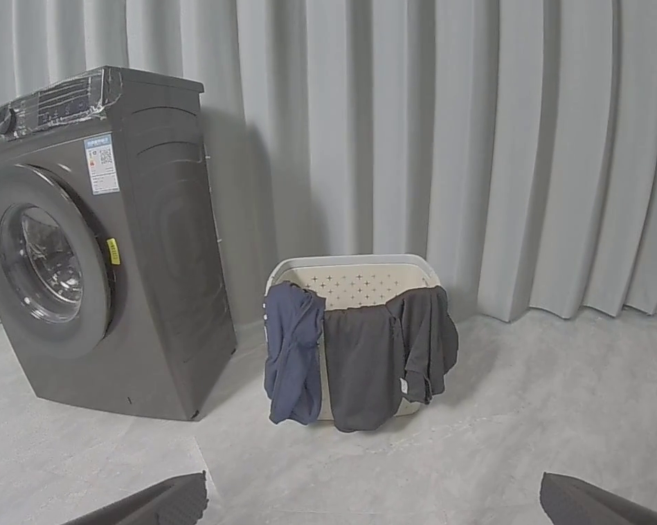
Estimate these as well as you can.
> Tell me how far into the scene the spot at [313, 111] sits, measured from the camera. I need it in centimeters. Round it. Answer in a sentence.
The spot at [313, 111] lies at roughly 113 centimeters from the camera.
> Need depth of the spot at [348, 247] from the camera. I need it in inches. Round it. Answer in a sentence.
The spot at [348, 247] appears at a camera distance of 47 inches.
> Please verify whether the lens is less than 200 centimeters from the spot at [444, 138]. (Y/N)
Y.
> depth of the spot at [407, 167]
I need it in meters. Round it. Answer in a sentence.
Measured from the camera, the spot at [407, 167] is 1.07 meters away.
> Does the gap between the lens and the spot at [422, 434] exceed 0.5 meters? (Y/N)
Y.
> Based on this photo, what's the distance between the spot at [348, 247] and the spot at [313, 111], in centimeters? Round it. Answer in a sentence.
The real-world distance between the spot at [348, 247] and the spot at [313, 111] is approximately 46 centimeters.
